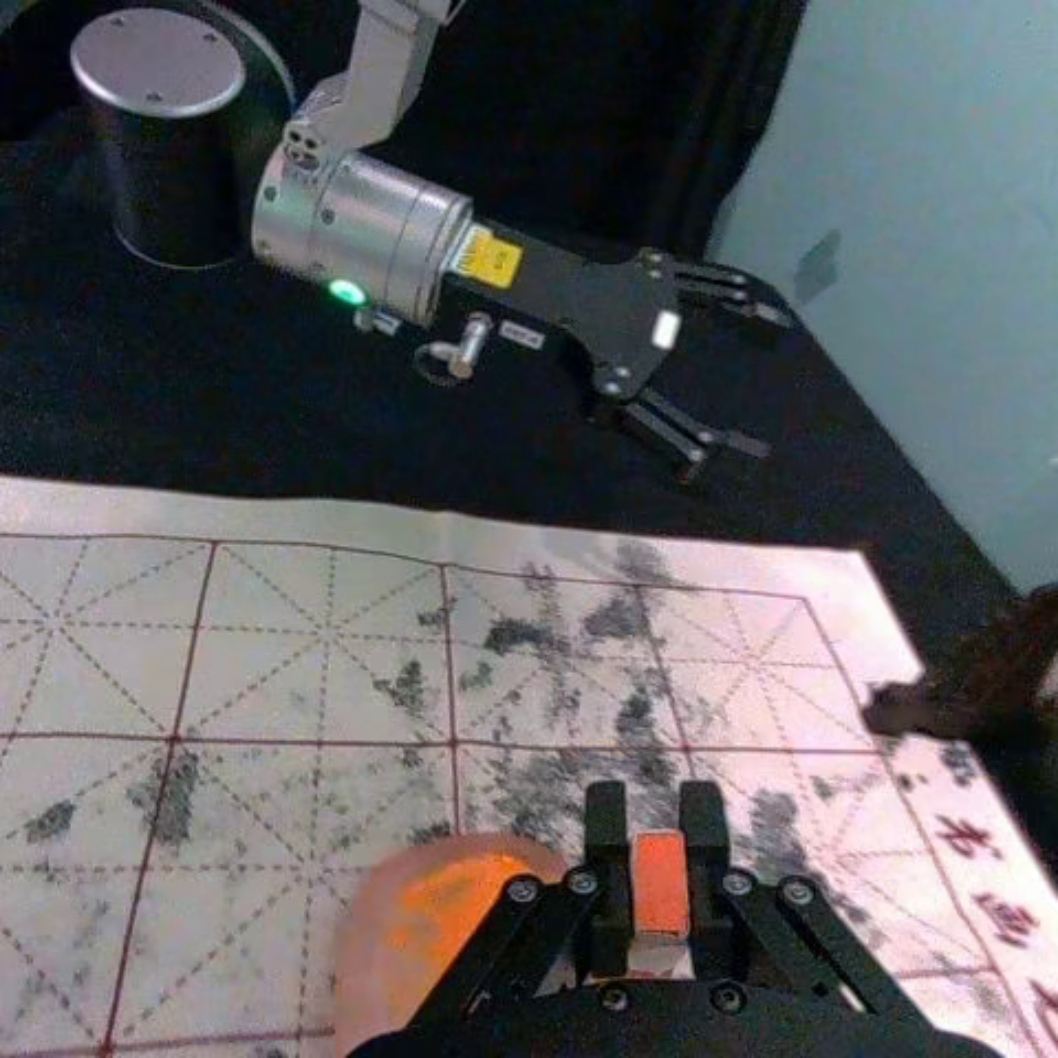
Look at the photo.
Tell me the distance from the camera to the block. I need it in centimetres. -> 14.0
